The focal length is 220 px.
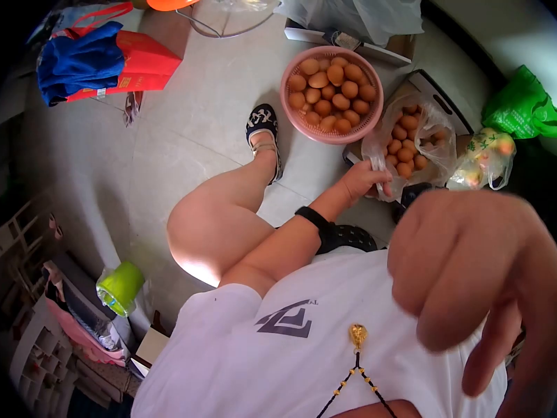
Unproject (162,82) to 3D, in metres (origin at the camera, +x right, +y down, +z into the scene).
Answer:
(-0.411, -0.445, 0.570)

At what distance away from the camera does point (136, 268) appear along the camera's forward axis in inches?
39.82

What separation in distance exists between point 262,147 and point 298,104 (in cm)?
15.8

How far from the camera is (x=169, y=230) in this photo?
266 mm

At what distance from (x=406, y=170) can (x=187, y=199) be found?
0.578 m

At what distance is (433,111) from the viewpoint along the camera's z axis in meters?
0.332

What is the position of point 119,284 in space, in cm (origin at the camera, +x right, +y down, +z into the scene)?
(-88.7, 38.4, 88.0)

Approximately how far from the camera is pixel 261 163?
51.2 cm

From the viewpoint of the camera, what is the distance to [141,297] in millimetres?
1692

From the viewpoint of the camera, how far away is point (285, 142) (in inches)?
25.87

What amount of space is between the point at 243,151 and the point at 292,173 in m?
0.175

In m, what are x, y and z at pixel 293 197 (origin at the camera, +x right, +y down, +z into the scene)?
(0.050, -0.039, 0.721)

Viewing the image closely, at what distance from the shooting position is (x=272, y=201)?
0.741 metres

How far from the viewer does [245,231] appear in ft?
0.999

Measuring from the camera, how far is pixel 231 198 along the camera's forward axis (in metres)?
0.342
